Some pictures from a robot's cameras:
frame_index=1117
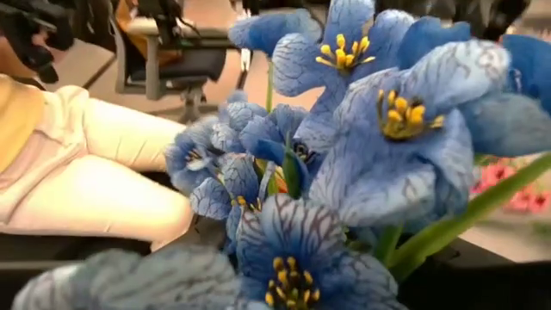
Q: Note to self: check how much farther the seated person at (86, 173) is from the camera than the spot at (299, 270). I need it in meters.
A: 0.572 m
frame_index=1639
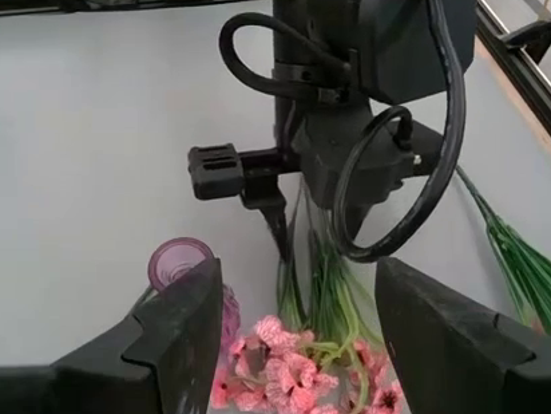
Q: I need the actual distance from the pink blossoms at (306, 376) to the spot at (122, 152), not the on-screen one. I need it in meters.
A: 0.286 m
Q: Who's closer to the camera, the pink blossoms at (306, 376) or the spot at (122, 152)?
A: The pink blossoms at (306, 376)
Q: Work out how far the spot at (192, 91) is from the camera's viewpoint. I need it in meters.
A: 0.486 m
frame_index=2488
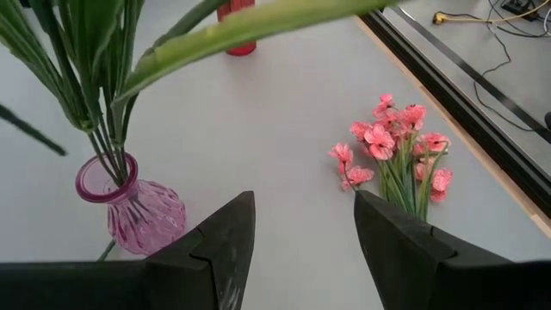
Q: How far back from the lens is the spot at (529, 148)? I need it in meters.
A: 1.455 m
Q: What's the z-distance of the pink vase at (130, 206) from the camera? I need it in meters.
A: 0.196 m
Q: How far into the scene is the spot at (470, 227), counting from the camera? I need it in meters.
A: 0.277 m
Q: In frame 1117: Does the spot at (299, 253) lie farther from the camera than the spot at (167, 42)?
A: No
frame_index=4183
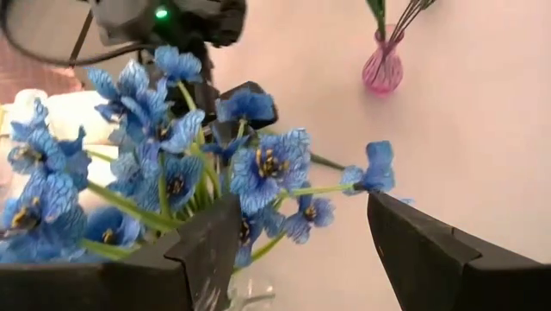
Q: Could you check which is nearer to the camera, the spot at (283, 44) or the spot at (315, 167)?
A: The spot at (315, 167)
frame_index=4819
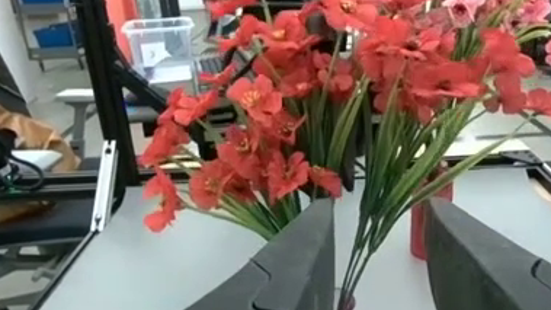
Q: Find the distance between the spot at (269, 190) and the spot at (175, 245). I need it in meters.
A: 0.414 m
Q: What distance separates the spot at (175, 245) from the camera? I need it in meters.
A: 0.710 m
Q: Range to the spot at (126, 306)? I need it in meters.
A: 0.594 m
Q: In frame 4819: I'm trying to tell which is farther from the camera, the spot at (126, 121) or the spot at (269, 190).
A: The spot at (126, 121)
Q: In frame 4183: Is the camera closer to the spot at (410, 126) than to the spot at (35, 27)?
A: Yes
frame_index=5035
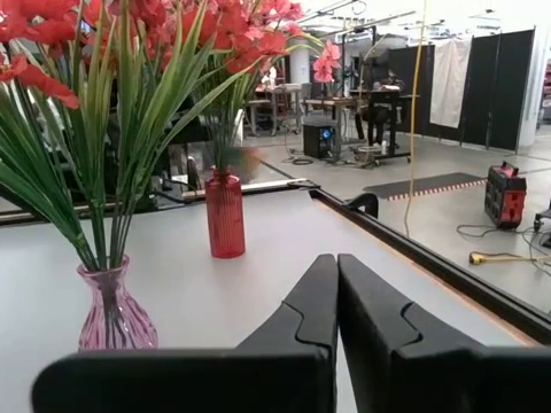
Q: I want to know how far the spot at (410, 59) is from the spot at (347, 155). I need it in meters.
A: 1.727 m
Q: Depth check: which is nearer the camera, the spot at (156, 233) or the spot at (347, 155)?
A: The spot at (156, 233)
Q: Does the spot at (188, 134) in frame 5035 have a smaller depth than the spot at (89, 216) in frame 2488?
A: No
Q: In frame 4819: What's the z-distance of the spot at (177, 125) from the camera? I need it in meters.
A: 0.335 m
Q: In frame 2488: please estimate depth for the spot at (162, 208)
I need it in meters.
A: 0.225 m
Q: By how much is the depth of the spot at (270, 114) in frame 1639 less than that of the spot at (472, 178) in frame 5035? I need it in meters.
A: 3.913 m
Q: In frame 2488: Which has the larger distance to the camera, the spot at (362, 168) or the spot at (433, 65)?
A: The spot at (433, 65)
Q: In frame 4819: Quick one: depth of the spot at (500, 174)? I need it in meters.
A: 0.824 m
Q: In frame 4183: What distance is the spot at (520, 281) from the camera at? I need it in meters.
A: 0.045 m
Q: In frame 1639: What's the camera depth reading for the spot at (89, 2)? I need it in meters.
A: 0.563 m
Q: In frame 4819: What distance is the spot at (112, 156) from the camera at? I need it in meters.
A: 0.817 m
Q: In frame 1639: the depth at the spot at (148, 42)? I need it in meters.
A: 0.538 m
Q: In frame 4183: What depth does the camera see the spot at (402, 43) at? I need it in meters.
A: 0.503 m
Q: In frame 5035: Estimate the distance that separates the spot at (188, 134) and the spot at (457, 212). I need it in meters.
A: 3.282 m
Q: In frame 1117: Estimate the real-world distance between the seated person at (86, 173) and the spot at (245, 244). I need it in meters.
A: 0.720 m
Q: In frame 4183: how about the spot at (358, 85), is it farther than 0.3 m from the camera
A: Yes
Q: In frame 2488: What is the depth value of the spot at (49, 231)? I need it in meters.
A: 0.266 m
